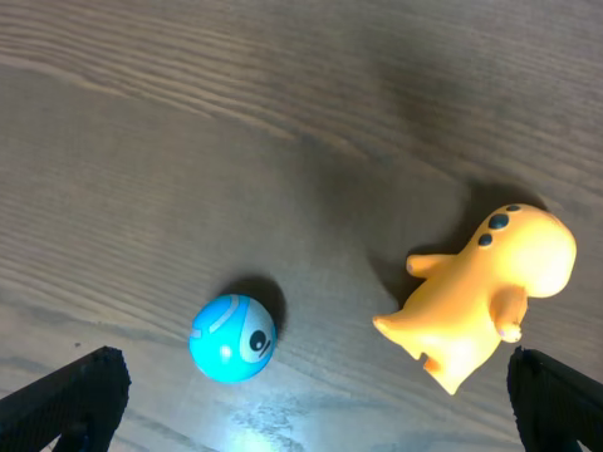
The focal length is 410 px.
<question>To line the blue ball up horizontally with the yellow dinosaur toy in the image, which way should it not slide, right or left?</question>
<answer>left</answer>
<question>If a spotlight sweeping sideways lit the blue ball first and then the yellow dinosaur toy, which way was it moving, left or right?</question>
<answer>right</answer>
